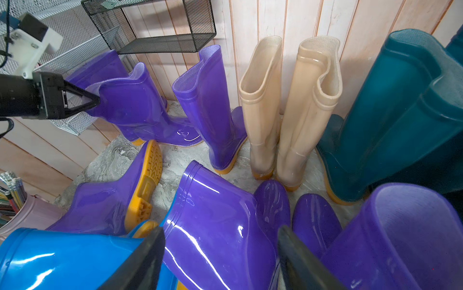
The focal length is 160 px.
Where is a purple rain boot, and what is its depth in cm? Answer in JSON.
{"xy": [200, 87], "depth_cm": 28.9}
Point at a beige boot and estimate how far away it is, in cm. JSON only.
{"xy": [316, 90], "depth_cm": 19.7}
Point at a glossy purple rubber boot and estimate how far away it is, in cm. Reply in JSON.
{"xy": [221, 225], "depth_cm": 23.7}
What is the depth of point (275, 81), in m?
0.28
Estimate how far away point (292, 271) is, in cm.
6.6
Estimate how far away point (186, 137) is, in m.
0.56
